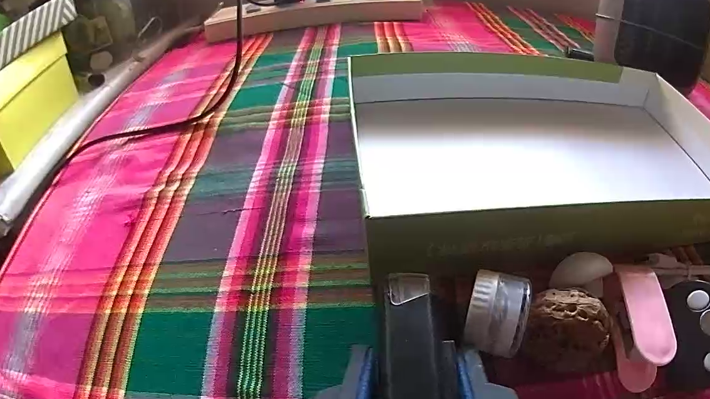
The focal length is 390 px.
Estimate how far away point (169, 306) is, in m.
0.138
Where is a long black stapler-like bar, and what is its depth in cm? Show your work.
Position in the image: (410, 364)
Endpoints: (385, 379), (440, 377)
Span in the image = √((440 − 385)² + (379 − 377)²) = 55 px
Physical span ≈ 1.5 cm
Distance from the camera = focal length × physical span ÷ span in the image = 390 × 1.5 ÷ 55 = 10.6 cm
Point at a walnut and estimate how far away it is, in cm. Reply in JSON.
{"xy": [566, 330], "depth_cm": 11.5}
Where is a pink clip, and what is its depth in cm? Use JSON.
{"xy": [645, 327], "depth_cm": 11.5}
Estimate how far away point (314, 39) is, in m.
0.335
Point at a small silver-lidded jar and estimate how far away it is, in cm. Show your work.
Position in the image: (498, 311)
Endpoints: (487, 354), (507, 274)
Span in the image = √((507 − 487)² + (354 − 274)²) = 82 px
Physical span ≈ 2.6 cm
Distance from the camera = focal length × physical span ÷ span in the image = 390 × 2.6 ÷ 82 = 12.4 cm
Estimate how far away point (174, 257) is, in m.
0.155
